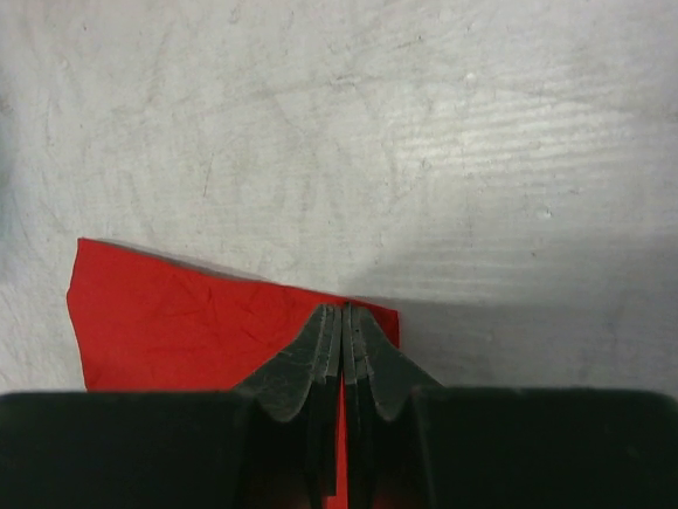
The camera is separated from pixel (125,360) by two hundred forty-seven millimetres.
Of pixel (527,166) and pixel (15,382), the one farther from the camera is pixel (15,382).
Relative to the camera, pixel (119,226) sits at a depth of two hundred twenty-eight millimetres.
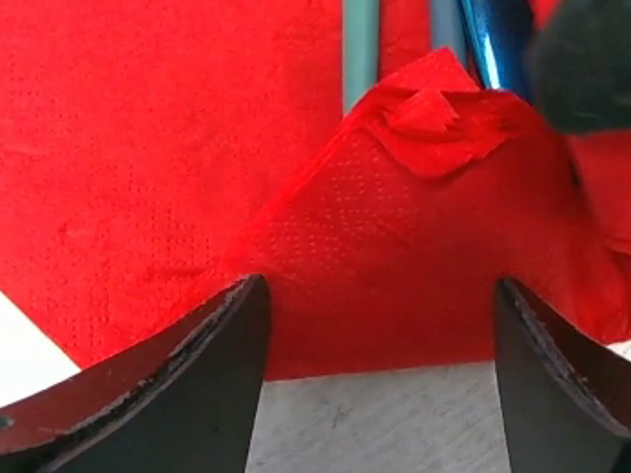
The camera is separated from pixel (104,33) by one hundred sixty-five millimetres.
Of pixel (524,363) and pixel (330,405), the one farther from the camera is pixel (330,405).
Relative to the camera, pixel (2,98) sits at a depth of one hundred sixty-five millimetres.
